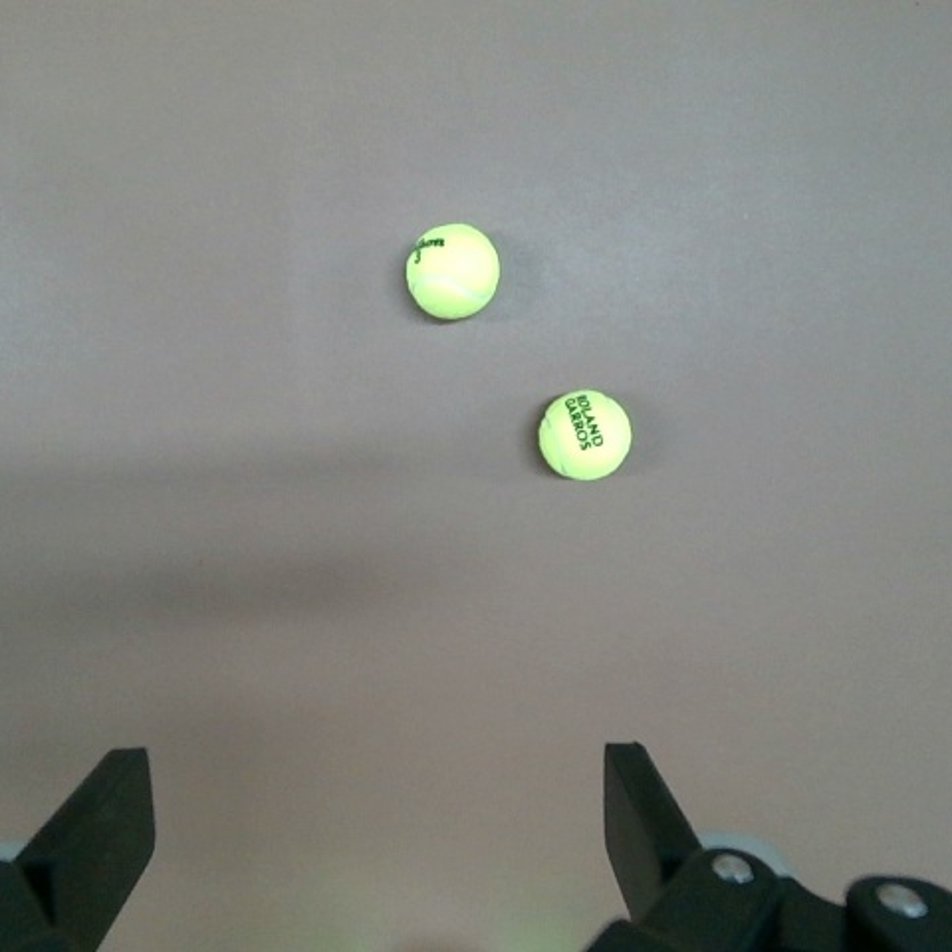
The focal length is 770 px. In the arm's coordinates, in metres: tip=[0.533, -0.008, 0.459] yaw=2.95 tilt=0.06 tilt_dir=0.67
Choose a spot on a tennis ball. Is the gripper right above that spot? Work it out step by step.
Tennis ball: pixel (453, 266)
Spot straight below the gripper: (430, 462)
Error right in the image: about 0.018 m
Error up in the image: about 0.146 m
Image right, in the arm's axes = (cos(yaw), sin(yaw)) = (cos(2.95), sin(2.95)) = (-0.982, 0.190)
Image up, in the arm's axes = (-sin(yaw), cos(yaw)) = (-0.190, -0.982)
Move = error right * image right + error up * image up = 0.018 * (-0.982, 0.190) + 0.146 * (-0.190, -0.982) = (-0.045, -0.140) m
New position = tip + move = (0.533, -0.008) + (-0.045, -0.140) = (0.488, -0.148) m
Length of the move = sqrt((-0.045)^2 + (-0.140)^2) = 0.147 m
Lined up (within 0.02 m)? 0.147 >= 0.02, so no
